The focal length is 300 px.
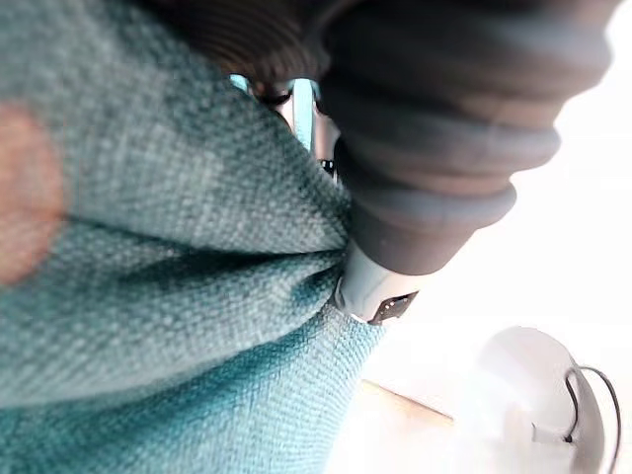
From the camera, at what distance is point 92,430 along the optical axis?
67mm

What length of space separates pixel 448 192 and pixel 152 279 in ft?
0.211

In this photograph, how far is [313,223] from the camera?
75mm

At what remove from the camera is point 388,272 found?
7.3 centimetres

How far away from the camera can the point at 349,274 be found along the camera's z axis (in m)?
0.080

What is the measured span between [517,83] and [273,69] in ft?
0.171

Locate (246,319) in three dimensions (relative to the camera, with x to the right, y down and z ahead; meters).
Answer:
(-0.019, 0.018, 0.072)

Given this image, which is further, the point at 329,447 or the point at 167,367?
the point at 329,447

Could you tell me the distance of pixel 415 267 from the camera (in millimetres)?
72

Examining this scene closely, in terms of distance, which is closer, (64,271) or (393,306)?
(64,271)

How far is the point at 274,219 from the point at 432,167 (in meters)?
0.038

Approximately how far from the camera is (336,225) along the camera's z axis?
0.077m

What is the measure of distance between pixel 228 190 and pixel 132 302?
0.099ft

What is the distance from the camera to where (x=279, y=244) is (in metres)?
0.074

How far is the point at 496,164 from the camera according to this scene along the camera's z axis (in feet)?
0.180

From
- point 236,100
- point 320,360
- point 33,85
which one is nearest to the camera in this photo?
point 33,85

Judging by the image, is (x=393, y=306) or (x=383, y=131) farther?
(x=393, y=306)

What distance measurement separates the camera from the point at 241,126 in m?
0.066

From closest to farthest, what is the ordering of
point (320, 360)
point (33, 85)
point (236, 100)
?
point (33, 85)
point (236, 100)
point (320, 360)

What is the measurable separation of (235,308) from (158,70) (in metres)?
0.050

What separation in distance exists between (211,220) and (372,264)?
3.9 centimetres

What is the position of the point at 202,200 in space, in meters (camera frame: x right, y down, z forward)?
(-0.026, -0.009, 0.064)

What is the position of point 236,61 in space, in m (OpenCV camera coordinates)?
(-0.020, -0.042, 0.069)
